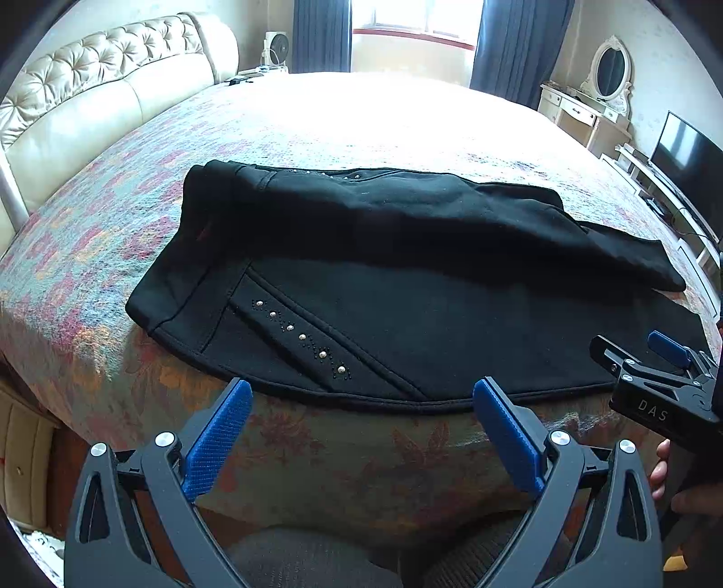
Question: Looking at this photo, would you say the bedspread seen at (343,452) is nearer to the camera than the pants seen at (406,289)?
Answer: Yes.

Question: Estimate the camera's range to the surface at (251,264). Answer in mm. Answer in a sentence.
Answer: Relative to the camera, the surface at (251,264) sits at a depth of 219 millimeters.

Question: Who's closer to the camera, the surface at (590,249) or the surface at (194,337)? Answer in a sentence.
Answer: Of the surface at (194,337) and the surface at (590,249), the one nearer the lens is the surface at (194,337).

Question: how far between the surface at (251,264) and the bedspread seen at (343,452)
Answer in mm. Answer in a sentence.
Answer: The surface at (251,264) and the bedspread seen at (343,452) are 162 millimeters apart.

